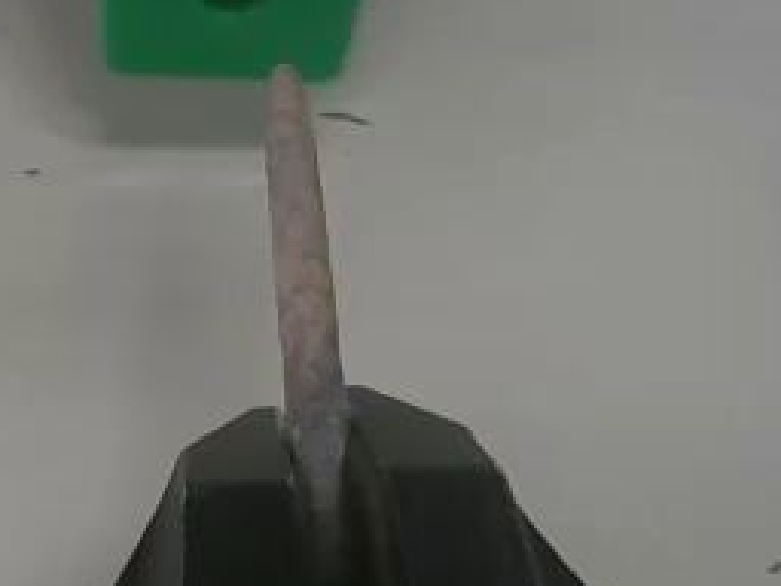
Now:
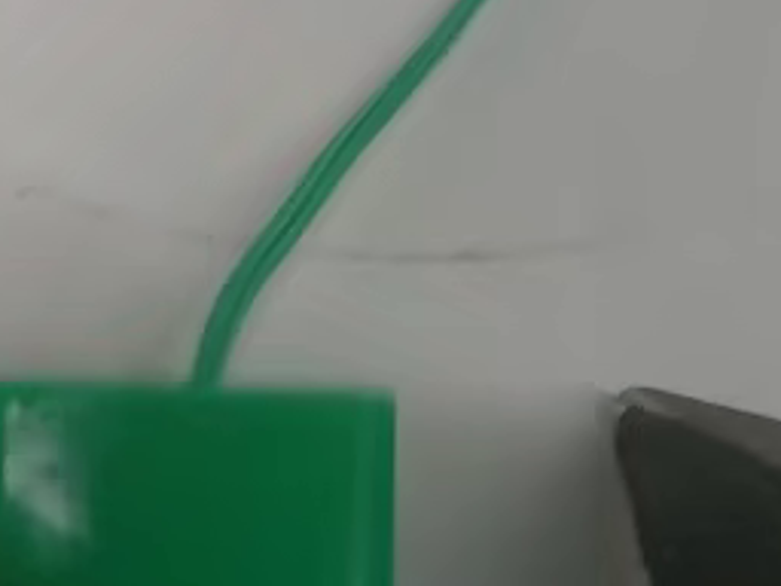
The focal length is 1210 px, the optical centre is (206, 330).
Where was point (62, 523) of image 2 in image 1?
moved
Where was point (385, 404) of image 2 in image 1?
moved
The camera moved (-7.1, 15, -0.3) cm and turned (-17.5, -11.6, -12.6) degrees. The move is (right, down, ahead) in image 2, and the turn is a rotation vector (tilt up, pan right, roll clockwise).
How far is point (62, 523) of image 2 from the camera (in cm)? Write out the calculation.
Same point in image 1: it moved, so can't triangulate
Depth ≈ 7.9 cm
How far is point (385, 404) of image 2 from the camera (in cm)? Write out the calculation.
Same point in image 1: it moved, so can't triangulate
Depth ≈ 8.1 cm
